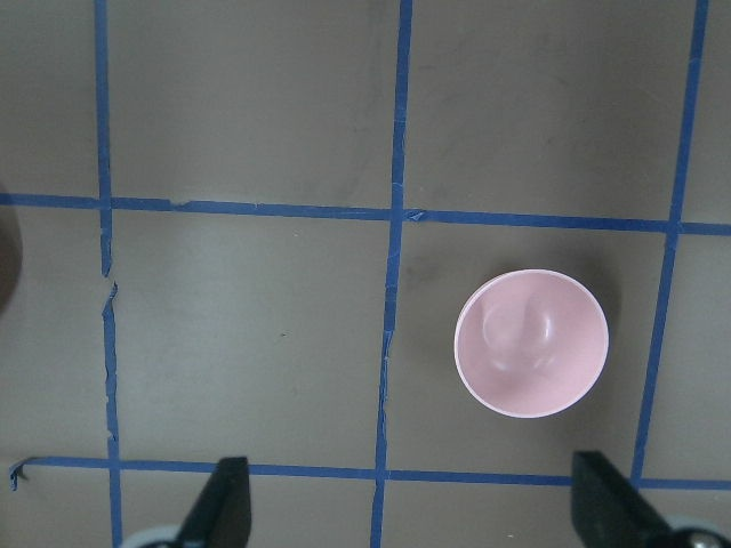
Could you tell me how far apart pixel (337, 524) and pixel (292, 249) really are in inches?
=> Looks like 10.4 in.
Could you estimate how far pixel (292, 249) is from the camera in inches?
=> 17.8 in from the camera.
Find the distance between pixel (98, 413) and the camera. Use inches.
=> It's roughly 18.8 in from the lens.
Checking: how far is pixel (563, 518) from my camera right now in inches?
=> The camera is 19.7 in from pixel (563, 518).
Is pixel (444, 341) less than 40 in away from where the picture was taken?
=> yep
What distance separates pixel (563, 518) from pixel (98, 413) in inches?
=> ~17.3 in
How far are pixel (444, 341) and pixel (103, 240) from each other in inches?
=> Estimated: 12.0 in.
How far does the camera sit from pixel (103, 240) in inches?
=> Roughly 17.7 in.
